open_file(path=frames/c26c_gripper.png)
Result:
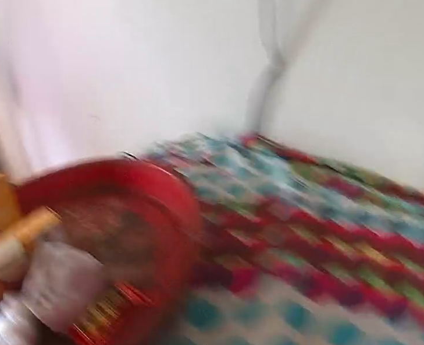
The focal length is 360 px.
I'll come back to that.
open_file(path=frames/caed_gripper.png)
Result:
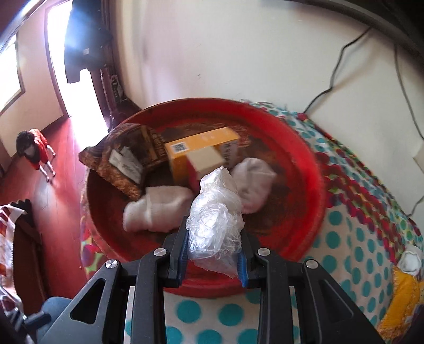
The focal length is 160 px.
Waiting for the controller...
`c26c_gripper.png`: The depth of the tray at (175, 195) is 0.341 metres.
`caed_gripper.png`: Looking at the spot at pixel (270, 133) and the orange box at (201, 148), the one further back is the spot at pixel (270, 133).
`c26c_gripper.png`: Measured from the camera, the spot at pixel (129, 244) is 0.325 metres away.
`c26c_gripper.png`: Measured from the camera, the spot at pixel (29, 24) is 0.875 metres away.
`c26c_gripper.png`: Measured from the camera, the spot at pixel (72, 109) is 0.858 metres away.
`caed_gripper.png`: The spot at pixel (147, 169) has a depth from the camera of 0.193 metres.
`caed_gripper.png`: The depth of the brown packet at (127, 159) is 0.158 metres.
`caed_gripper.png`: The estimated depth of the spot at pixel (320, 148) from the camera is 0.285 metres.
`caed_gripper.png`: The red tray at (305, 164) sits 0.220 metres from the camera.
